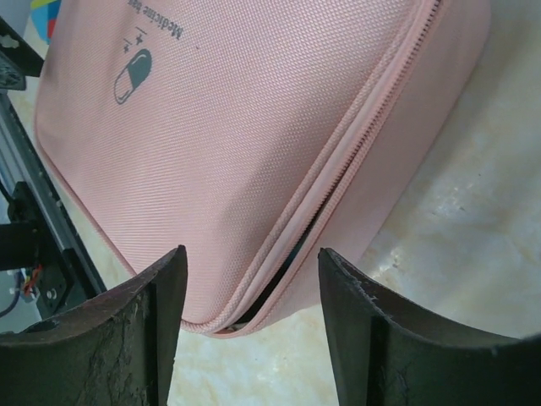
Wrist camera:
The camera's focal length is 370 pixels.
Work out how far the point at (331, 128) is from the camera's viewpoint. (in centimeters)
I'd estimate 14.3 centimeters.
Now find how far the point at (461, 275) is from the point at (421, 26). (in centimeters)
Around 13.9 centimeters.
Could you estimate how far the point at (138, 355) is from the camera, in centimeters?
I'd estimate 8.7 centimeters.
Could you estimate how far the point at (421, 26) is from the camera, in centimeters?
Around 12.5 centimeters.
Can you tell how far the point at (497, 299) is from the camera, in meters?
About 0.194 meters from the camera.
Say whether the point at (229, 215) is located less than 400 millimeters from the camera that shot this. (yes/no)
yes
